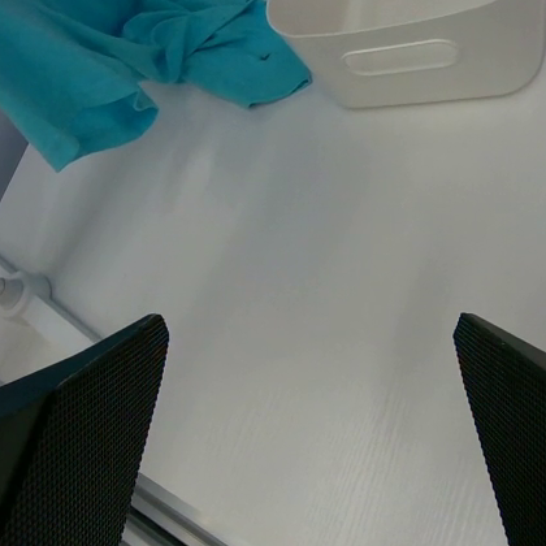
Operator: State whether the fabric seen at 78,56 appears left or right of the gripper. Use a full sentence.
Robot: From the hand's current position, the fabric seen at 78,56 is to the left.
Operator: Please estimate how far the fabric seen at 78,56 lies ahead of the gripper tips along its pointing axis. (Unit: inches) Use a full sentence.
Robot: The remaining forward travel before the fingers are even with the fabric seen at 78,56 is 10.7 in.
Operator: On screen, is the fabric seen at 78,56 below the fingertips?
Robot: No.
